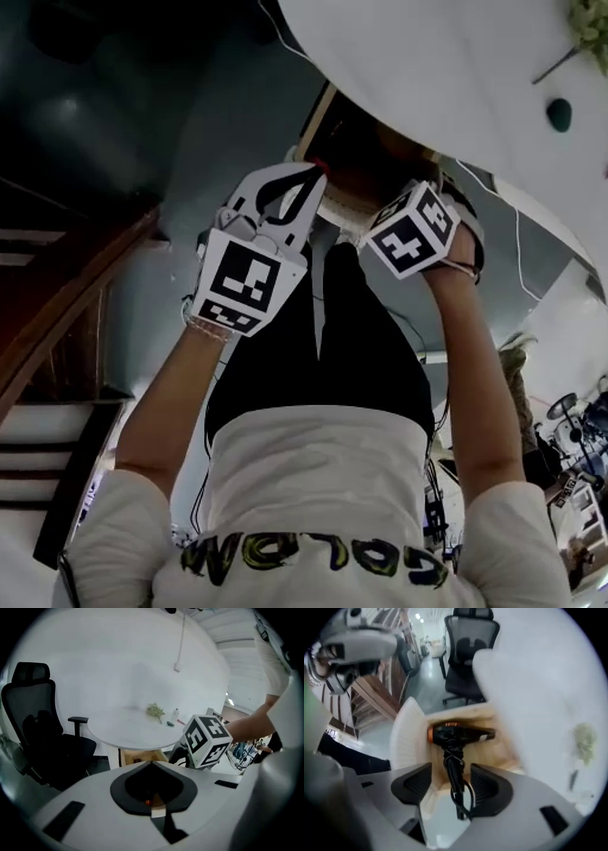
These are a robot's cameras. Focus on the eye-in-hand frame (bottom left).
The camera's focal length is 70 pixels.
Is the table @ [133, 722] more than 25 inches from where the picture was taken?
Nope.

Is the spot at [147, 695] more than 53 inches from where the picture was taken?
Nope.

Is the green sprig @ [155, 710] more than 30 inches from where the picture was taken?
Nope.

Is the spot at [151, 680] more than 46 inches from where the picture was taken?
Nope.

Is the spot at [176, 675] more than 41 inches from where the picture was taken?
Nope.

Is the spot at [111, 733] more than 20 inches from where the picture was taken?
Nope.

